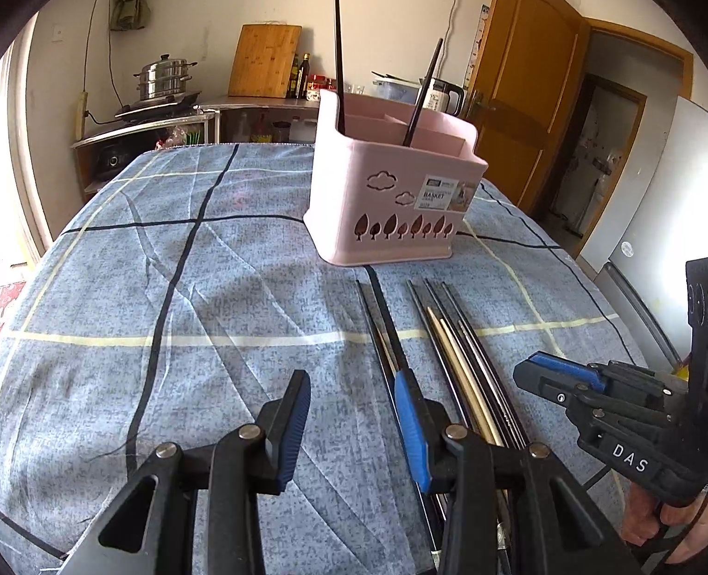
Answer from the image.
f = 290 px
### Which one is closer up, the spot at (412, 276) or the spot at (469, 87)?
spot at (412, 276)

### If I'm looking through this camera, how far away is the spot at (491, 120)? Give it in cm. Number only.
118.5

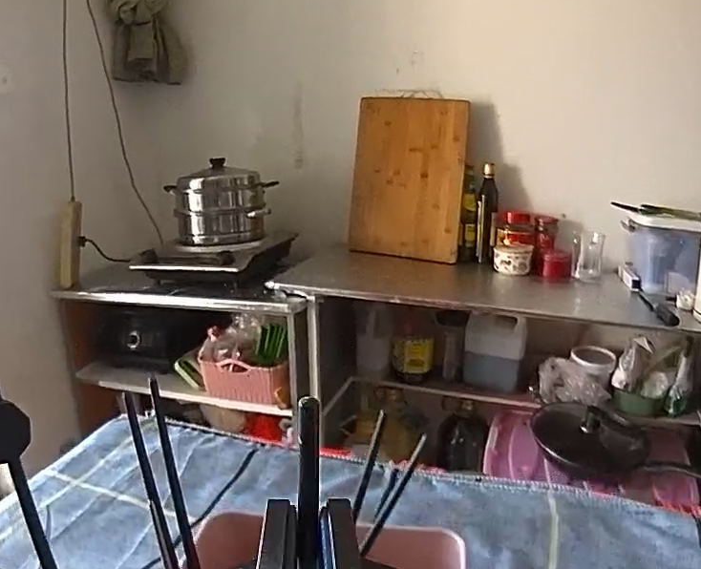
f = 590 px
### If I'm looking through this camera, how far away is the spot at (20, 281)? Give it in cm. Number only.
134.3

